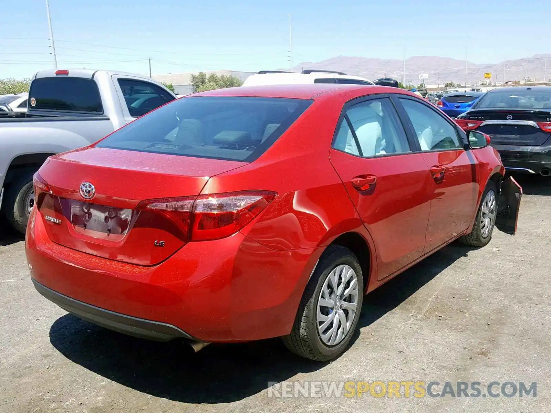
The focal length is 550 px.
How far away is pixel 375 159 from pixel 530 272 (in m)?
2.49

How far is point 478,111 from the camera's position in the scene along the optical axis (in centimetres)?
877

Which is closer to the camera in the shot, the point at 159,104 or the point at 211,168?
the point at 211,168

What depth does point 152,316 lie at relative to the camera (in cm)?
271

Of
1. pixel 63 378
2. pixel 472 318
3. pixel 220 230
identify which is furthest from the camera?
pixel 472 318

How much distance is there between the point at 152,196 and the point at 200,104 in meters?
1.38

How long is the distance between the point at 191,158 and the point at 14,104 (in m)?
14.7

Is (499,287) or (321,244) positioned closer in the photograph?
(321,244)

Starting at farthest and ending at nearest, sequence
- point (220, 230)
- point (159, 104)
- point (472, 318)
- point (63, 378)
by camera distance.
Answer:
point (159, 104) > point (472, 318) > point (63, 378) > point (220, 230)

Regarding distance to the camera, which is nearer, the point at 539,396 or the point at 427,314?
the point at 539,396

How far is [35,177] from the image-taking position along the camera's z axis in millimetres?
3295

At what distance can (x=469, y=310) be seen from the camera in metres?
4.28

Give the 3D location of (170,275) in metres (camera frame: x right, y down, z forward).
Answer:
(-0.51, 0.34, 2.66)

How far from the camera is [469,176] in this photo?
4.91 meters

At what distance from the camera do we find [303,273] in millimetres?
2965

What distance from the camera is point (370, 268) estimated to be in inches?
144

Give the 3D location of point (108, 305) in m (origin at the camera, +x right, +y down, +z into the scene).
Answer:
(-0.86, 0.51, 2.82)

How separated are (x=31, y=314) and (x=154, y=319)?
1.91 metres

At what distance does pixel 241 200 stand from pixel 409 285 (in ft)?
8.52

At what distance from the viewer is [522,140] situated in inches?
321

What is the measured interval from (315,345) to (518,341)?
1.55 metres

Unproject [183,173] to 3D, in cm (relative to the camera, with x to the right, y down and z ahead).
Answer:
(-46, -16, 274)

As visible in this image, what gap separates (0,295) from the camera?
4508 millimetres
